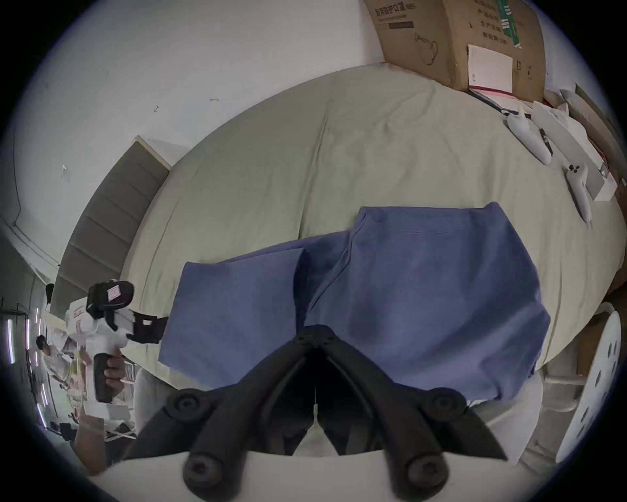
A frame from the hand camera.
<question>distance from camera to the surface at <408, 254>?
a: 15.0 centimeters
b: 30.4 centimeters
c: 61.6 centimeters</question>
<answer>a</answer>
<question>In terms of distance from the camera, by what margin does the surface at <239, 113> exceed the surface at <315, 300>?
a: 62.1 centimeters
b: 100.1 centimeters</question>
<answer>a</answer>
<question>What's the depth of the surface at <311, 413> in this frame?
a: 3.8 centimeters
b: 7.3 centimeters</question>
<answer>b</answer>
<question>Report the depth value at the surface at <274, 277>.
a: 18.5 centimeters
b: 37.7 centimeters</question>
<answer>a</answer>
